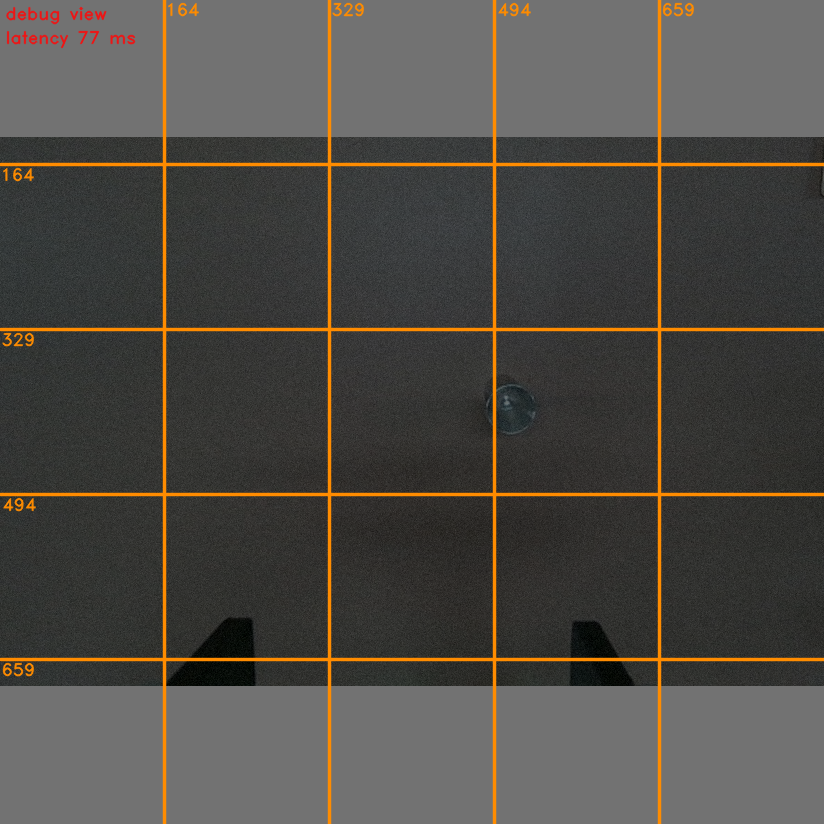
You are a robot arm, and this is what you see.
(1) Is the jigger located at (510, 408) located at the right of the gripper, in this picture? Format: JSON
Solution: {"result": true}
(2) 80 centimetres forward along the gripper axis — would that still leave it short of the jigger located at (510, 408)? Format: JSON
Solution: {"result": false}
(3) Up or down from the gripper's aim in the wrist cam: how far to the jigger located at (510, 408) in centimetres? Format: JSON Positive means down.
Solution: {"down_cm": -4.3}
